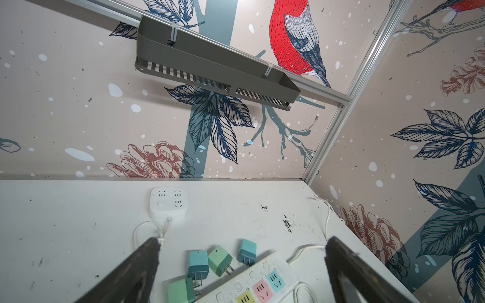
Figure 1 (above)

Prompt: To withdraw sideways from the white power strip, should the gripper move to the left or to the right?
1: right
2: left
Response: 2

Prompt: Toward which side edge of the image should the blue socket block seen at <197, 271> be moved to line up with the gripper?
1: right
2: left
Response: 1

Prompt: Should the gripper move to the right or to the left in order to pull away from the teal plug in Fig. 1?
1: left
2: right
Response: 2

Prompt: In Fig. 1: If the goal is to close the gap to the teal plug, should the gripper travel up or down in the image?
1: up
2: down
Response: 2

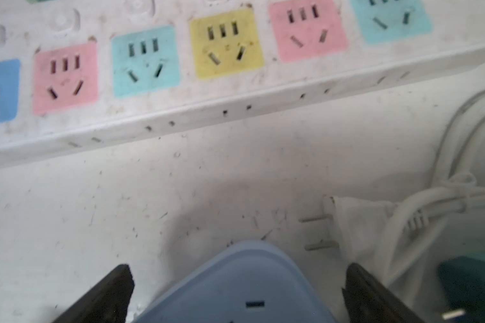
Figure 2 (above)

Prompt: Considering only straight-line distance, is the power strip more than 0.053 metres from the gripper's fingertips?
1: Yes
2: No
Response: 1

